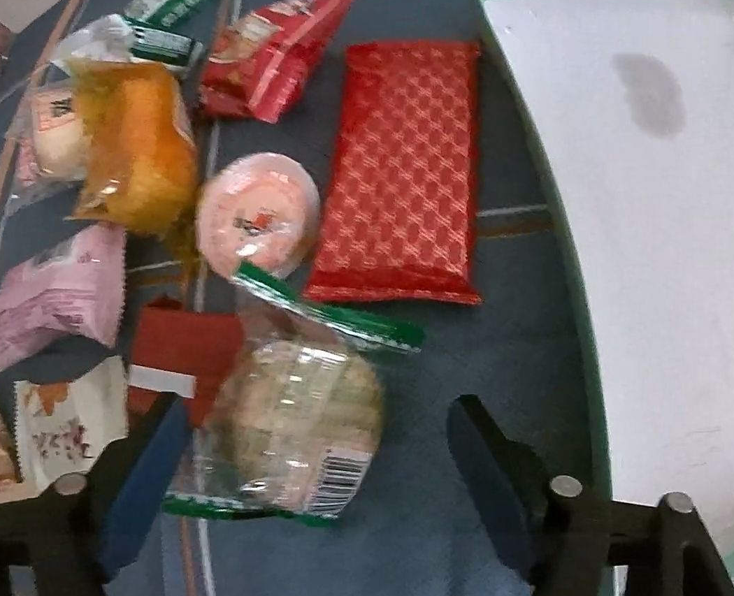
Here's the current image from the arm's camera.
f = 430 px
| estimated depth of the round pink snack at 256,212 (cm) | 14.1 |
| the long red patterned packet at 403,175–the round pink snack at 256,212 distance (cm) | 5.3 |
| the red pouch at 278,53 camera depth (cm) | 14.2 |
| distance from the red pouch at 278,53 to the surface at 252,166 (cm) | 5.0 |
| the long red patterned packet at 403,175 distance from viewpoint (cm) | 14.8 |
| measured depth of the small red box at 180,350 (cm) | 13.9 |
| the surface at 497,42 observed depth (cm) | 13.1 |
| the surface at 683,241 distance to camera (cm) | 12.6 |
